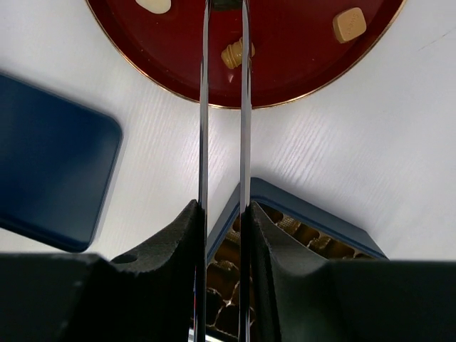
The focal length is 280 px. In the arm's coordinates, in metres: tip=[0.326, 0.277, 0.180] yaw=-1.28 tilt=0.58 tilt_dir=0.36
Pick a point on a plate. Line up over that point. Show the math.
Plate: pixel (300, 57)
Going straight down, the gripper lands at: (233, 142)
Gap right in the image ≈ 0.065 m
Gap up in the image ≈ 0.088 m
Image right, in the arm's axes = (cos(yaw), sin(yaw)) = (cos(-1.28), sin(-1.28)) = (0.287, -0.958)
Image up, in the arm's axes = (-sin(yaw), cos(yaw)) = (0.958, 0.287)
Move = gap right × image right + gap up × image up = 0.065 × (0.287, -0.958) + 0.088 × (0.958, 0.287) = (0.103, -0.037) m
Goal = tip + move = (0.326, 0.277) + (0.103, -0.037) = (0.429, 0.240) m
Distance to move = √(0.103² + (-0.037)²) = 0.109 m
Lined up already (within 0.02 m)? 0.109 ≥ 0.02, so no
